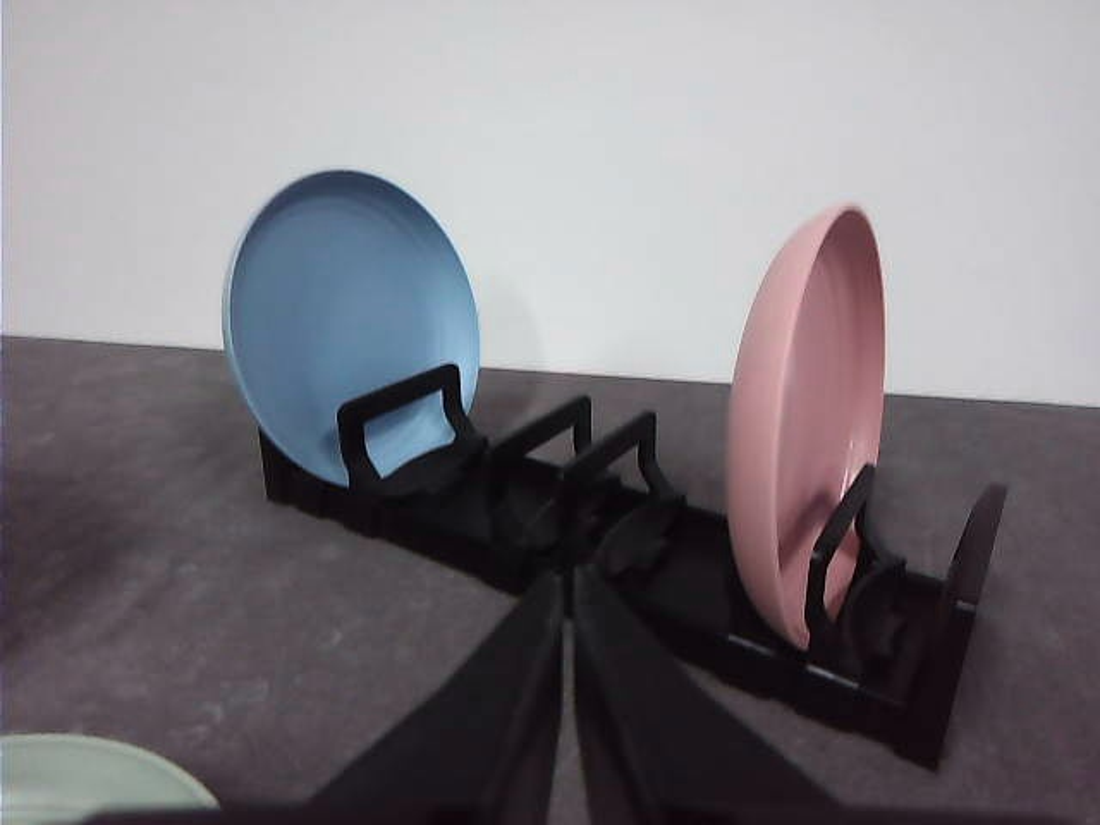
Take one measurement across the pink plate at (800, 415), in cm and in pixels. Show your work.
True size ≈ 17.1 cm
Edges: (780, 630), (829, 211)
Size in pixels = √((829 - 780)² + (630 - 211)²) = 422 px
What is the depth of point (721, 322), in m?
0.719
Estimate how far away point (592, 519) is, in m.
0.465
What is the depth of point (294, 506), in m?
0.495
